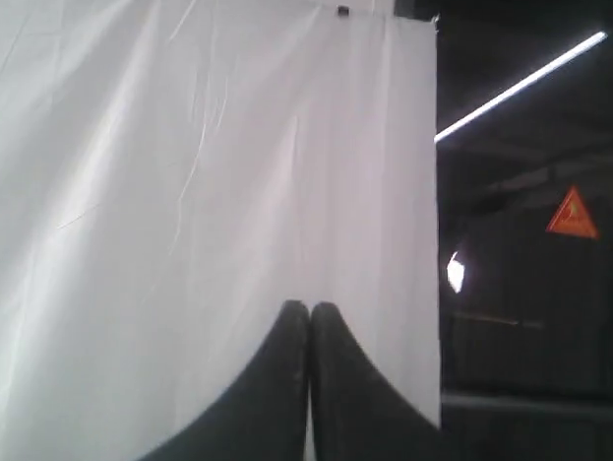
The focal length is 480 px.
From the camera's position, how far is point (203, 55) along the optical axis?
51.9cm

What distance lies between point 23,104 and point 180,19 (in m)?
0.18

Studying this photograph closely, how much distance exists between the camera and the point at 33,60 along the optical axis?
0.49 meters

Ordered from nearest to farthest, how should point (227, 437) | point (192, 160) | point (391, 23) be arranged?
1. point (227, 437)
2. point (192, 160)
3. point (391, 23)

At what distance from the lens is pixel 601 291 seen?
2.652 feet

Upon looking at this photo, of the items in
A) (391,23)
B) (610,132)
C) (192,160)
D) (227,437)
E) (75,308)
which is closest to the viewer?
(227,437)

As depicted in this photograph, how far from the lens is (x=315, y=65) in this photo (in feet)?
1.76

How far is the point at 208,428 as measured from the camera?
0.07 meters

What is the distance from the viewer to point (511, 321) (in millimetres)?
769

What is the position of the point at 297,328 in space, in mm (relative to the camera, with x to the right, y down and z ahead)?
(-2, 20, 102)

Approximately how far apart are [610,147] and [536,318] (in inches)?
13.90

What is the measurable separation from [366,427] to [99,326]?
0.43 metres

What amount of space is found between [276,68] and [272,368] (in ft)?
1.60

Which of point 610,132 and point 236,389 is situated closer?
point 236,389

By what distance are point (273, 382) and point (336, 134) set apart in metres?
0.46

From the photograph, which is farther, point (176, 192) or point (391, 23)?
point (391, 23)

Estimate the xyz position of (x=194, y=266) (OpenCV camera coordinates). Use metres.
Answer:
(-0.108, 0.034, 0.469)

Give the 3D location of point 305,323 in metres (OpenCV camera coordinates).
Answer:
(0.000, 0.020, 0.106)

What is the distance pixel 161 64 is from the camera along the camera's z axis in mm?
510

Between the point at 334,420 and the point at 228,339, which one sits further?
the point at 228,339

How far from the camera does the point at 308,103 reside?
1.724 ft

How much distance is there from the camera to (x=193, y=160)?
1.619ft

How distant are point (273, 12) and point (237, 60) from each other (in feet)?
0.25
